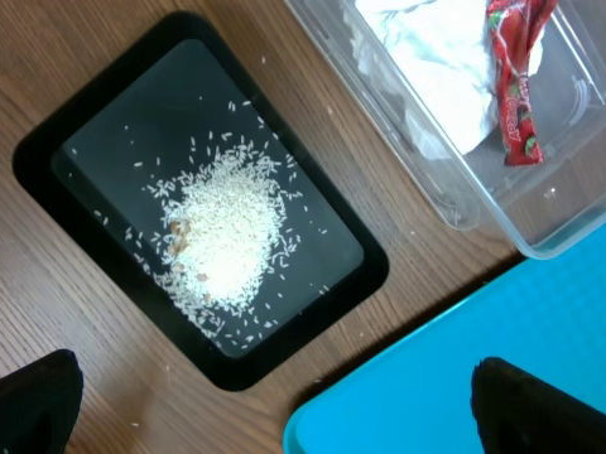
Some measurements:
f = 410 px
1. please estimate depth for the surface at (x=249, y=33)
Its depth is about 34 cm.
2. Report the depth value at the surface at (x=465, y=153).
It's 36 cm away.
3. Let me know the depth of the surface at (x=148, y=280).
Approximately 36 cm.
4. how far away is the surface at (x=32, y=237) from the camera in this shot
34 cm, roughly.
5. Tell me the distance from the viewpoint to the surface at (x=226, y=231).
36 cm, roughly.
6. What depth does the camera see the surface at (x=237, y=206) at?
36 cm or so.
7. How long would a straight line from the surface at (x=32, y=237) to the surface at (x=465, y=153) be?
They're about 38 cm apart.
